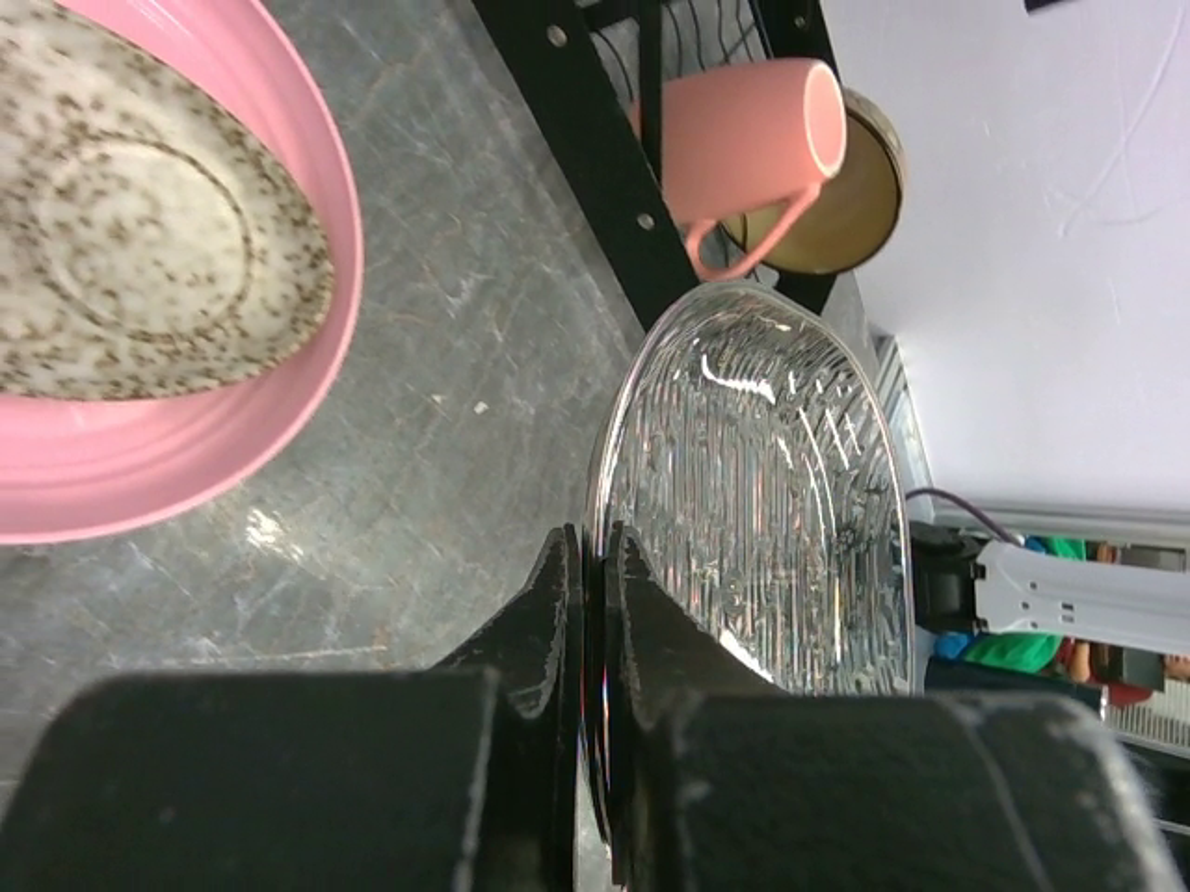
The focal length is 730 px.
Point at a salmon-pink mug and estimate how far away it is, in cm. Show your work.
Location: (753, 134)
Opposite edges: (753, 64), (753, 266)
Size in pixels = 266 - 64 = 202 px
Physical size ~ 10.5 cm
Distance = focal length * physical size / size in pixels = 730 * 10.5 / 202 = 37.9 cm
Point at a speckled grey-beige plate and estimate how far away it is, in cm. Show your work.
Location: (168, 261)
Opposite edges: (166, 67), (166, 394)
Size in pixels = 394 - 67 = 327 px
Physical size ~ 10.6 cm
Distance = focal length * physical size / size in pixels = 730 * 10.6 / 327 = 23.7 cm
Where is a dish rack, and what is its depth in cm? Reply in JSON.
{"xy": [581, 56], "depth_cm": 32.3}
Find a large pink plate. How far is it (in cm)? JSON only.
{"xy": [88, 469], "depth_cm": 22.6}
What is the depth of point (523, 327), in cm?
39.2
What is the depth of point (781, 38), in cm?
54.1
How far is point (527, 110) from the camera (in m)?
0.389
